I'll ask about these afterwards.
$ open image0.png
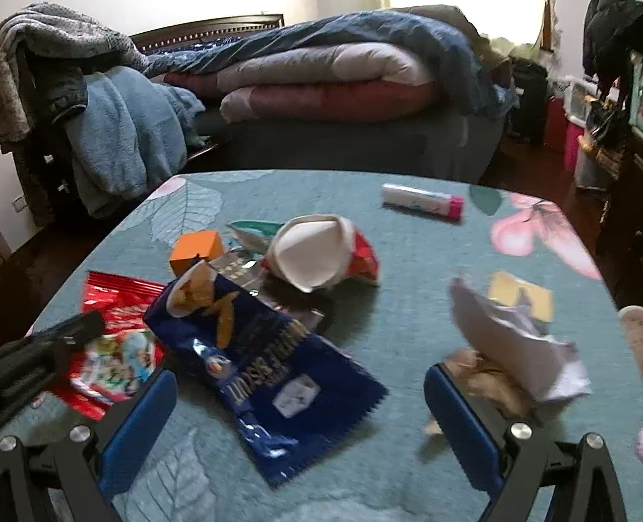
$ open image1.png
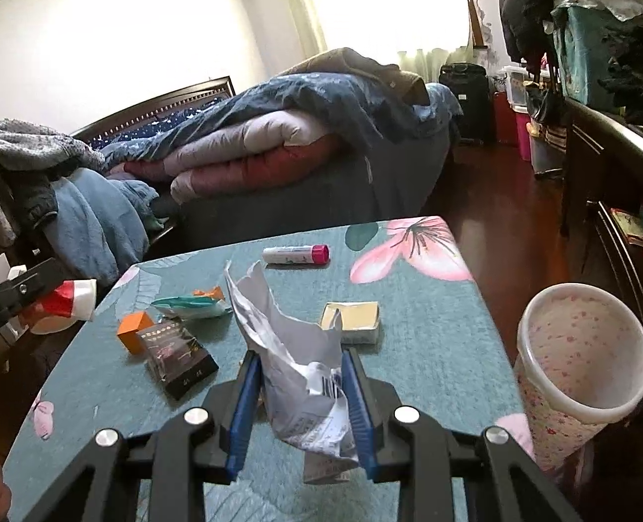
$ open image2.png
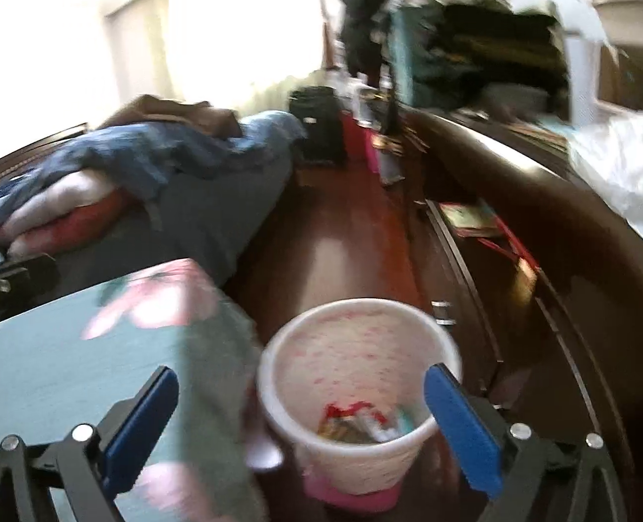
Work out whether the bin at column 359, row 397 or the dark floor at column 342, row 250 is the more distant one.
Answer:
The dark floor.
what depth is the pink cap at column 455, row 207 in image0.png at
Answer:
11.1 inches.
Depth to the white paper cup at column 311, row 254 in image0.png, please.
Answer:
7.1 inches.
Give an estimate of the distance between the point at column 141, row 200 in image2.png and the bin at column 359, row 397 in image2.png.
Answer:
23.1 inches.
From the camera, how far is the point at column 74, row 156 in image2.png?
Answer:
19.3 inches.
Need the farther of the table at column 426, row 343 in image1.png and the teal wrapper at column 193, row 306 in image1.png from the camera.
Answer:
The teal wrapper.
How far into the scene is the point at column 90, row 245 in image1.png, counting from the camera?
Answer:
24.3 inches.
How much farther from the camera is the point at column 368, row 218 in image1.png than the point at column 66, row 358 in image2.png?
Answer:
19.9 inches.
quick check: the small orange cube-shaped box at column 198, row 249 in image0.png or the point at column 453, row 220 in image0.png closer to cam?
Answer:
The small orange cube-shaped box at column 198, row 249 in image0.png.
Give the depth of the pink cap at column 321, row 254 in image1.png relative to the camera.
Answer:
14.6 inches.
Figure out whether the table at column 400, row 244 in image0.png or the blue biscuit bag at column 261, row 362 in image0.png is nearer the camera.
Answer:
The blue biscuit bag.
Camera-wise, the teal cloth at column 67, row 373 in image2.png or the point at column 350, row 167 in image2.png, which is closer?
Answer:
The teal cloth at column 67, row 373 in image2.png.
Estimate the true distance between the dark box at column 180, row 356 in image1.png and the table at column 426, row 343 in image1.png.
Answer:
8.9 inches.
